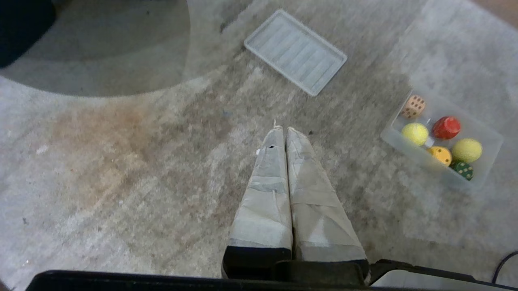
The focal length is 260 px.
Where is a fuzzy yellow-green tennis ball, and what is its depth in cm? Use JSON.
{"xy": [414, 131], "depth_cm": 68.2}
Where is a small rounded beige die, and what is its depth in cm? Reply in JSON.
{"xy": [414, 106], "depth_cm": 71.5}
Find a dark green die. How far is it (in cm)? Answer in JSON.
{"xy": [461, 167], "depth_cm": 67.1}
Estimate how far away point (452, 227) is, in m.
0.679
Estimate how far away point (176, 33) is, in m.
0.782
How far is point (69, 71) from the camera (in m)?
0.716
